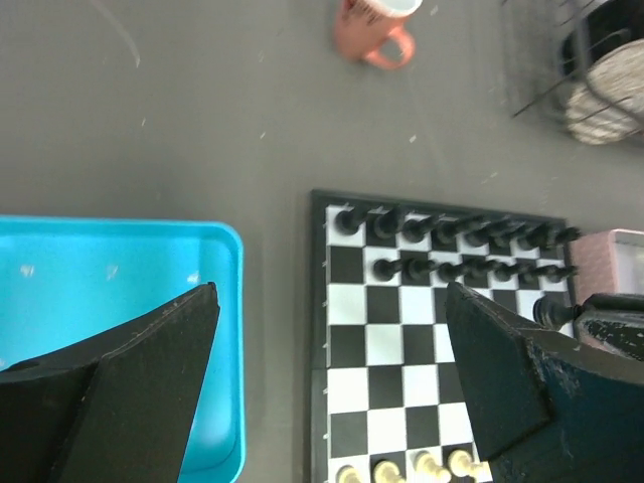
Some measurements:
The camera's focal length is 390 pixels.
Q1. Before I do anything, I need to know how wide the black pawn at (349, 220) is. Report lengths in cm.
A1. 2.6 centimeters

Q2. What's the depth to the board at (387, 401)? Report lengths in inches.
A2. 13.5 inches

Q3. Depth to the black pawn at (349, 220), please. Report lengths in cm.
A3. 35.5 centimeters

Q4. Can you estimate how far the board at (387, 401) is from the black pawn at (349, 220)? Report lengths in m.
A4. 0.163 meters

